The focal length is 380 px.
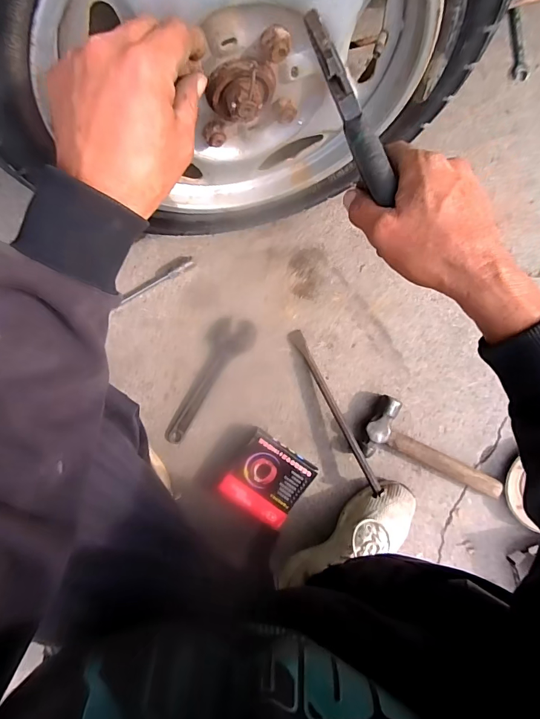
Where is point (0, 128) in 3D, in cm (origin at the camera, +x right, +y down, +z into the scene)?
(-20.0, -17.2, 28.4)

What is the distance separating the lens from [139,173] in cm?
23.7

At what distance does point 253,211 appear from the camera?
0.500 m

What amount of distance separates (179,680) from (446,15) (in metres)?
0.513

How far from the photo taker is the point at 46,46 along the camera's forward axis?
9.51 inches

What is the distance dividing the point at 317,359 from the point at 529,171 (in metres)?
0.471

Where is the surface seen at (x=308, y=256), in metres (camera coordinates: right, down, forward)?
(0.065, -0.177, 0.658)

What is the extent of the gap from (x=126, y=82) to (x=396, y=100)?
273mm

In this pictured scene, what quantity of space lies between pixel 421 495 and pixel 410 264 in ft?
1.730

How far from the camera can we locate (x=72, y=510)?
0.307m

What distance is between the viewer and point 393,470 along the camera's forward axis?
662 millimetres

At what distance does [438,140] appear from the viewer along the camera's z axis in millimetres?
644

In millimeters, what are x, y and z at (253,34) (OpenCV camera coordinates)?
(-13, -249, 294)

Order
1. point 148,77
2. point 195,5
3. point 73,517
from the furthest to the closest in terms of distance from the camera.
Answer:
1. point 73,517
2. point 195,5
3. point 148,77

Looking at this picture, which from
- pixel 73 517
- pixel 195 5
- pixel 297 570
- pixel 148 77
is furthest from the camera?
pixel 297 570

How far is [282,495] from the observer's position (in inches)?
25.08

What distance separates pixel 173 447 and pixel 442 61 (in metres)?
0.622

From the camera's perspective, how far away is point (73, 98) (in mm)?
224

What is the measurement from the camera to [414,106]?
0.379 m

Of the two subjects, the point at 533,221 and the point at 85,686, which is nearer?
the point at 85,686

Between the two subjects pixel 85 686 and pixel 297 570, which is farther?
pixel 297 570

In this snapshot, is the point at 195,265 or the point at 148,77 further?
the point at 195,265

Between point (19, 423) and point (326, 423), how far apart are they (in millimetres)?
496
